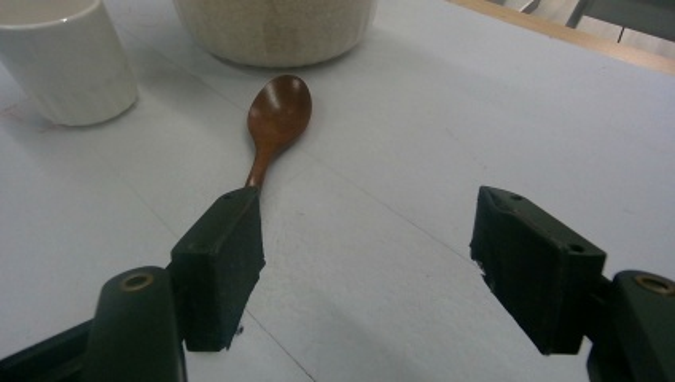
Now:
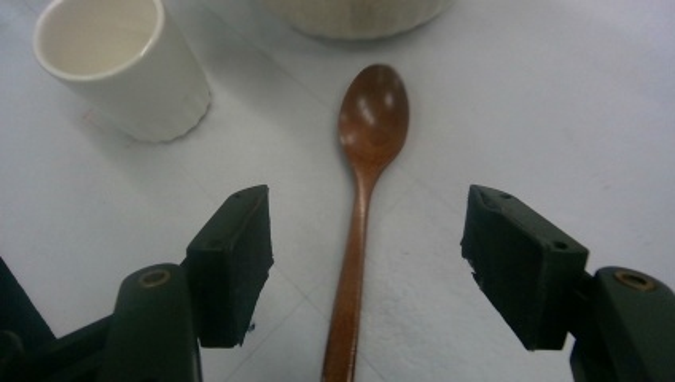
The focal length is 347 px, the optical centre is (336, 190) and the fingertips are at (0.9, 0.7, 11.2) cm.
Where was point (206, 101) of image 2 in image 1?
[131, 98]
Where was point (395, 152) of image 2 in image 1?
[297, 135]
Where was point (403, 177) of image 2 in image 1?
[305, 157]
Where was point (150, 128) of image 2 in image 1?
[67, 103]
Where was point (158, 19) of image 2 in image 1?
[91, 6]
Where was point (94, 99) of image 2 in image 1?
[11, 58]
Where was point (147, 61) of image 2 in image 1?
[70, 29]
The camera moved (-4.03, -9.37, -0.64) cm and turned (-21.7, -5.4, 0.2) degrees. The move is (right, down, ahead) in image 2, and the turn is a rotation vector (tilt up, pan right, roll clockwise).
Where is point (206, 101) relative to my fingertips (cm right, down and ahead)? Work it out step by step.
Match in image 1: (131, 98)
Lens distortion: small
Corrected for the turn = (131, 98) rotated by (21.7, 5.4, -0.2) degrees = (138, -56)
Shift in y = -56 - 101 = -157 px
Pixels from centre = -56 - 190 = -246 px
Depth = (focal length * move down - pixels from centre * move ahead) / shift = (347 * (-9.37) - (-246) * (-0.64)) / (-157) = (-3251.39 - 157.44) / (-157) = -3408.83 / (-157) = 21.7 cm
Right of the camera = (x - centre x) * depth / focal length = (206 - 336) * 21.7 / 347 = -8.1 cm
Down from the camera = (y - centre y) * depth / focal length = (101 - 190) * 21.7 / 347 = -5.6 cm
Offset = (right, down, depth) - fingertips = (-8.1, -5.6, 21.7) - (0.9, 0.7, 11.2) = (-9.0, -6.3, 10.5) cm
Would closing now pinch that exact spot? no
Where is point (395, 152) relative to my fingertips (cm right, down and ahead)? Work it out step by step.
Match in image 1: (297, 135)
Lens distortion: small
Corrected for the turn = (297, 135) rotated by (21.7, 5.4, -0.2) degrees = (326, -15)
Shift in y = -15 - 152 = -167 px
Pixels from centre = -15 - 190 = -205 px
Depth = (focal length * move down - pixels from centre * move ahead) / shift = (347 * (-9.37) - (-205) * (-0.64)) / (-167) = (-3251.39 - 131.2) / (-167) = -3382.59 / (-167) = 20.3 cm
Right of the camera = (x - centre x) * depth / focal length = (395 - 336) * 20.3 / 347 = 3.5 cm
Down from the camera = (y - centre y) * depth / focal length = (152 - 190) * 20.3 / 347 = -2.2 cm
Offset = (right, down, depth) - fingertips = (3.5, -2.2, 20.3) - (0.9, 0.7, 11.2) = (2.6, -2.9, 9.1) cm
Would closing now pinch that exact spot? no
